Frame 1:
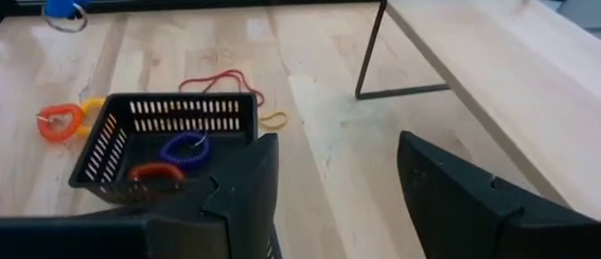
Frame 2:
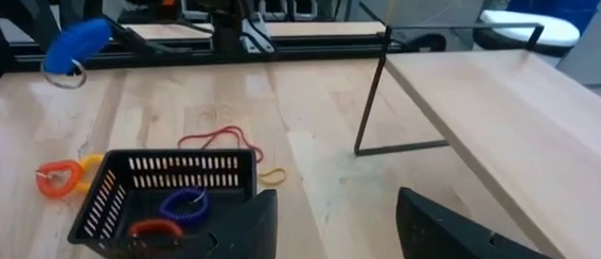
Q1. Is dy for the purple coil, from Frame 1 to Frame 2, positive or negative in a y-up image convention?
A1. negative

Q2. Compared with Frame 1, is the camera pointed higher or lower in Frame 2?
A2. higher

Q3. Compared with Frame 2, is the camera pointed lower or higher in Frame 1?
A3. lower

